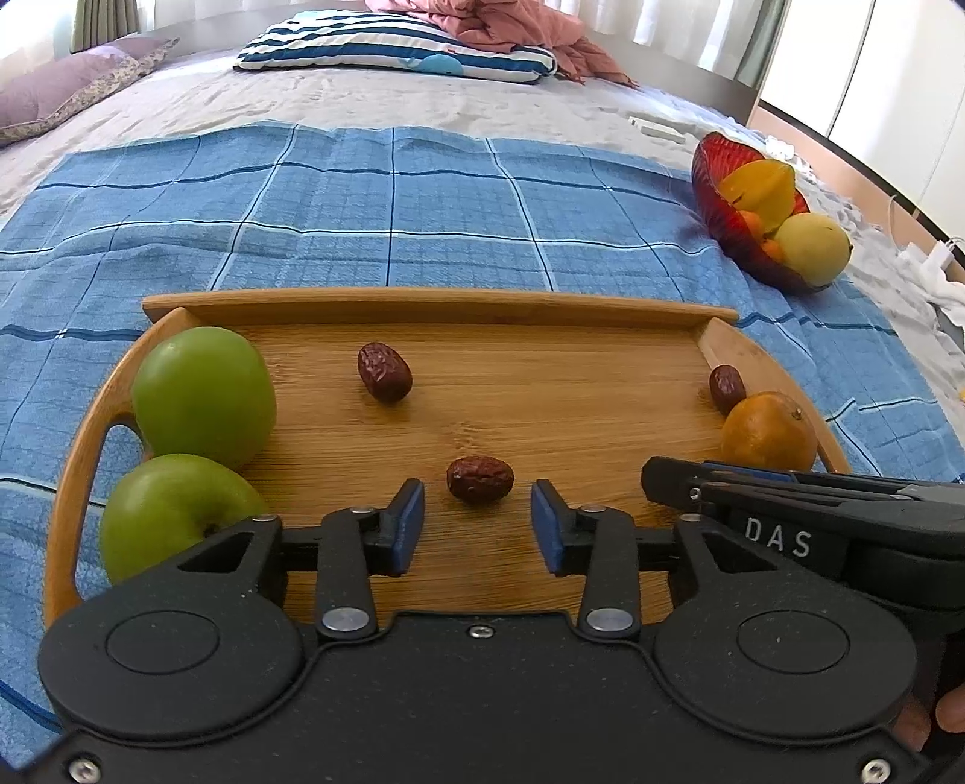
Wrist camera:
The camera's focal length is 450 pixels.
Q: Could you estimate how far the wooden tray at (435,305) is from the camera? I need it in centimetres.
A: Looks like 23.4 cm.
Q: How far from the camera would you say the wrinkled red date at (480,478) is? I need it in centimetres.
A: It's roughly 17.0 cm from the lens.
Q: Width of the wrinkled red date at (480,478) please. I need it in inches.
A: roughly 1.0 in
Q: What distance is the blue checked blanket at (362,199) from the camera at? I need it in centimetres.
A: That's 32.6 cm.
